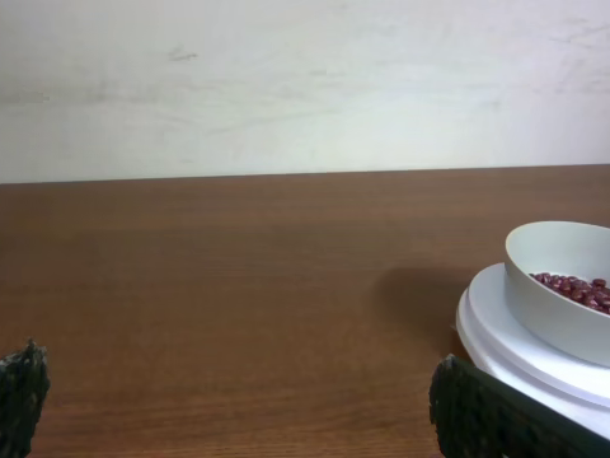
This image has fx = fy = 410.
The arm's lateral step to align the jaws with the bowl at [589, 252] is 26.7 cm to the right.
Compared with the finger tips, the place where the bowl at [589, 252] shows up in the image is higher.
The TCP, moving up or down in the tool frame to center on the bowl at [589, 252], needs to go 8.3 cm down.
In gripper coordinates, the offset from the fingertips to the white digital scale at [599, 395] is 21.3 cm to the right, 12.5 cm down and 10.7 cm forward.
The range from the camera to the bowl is 31.7 cm.
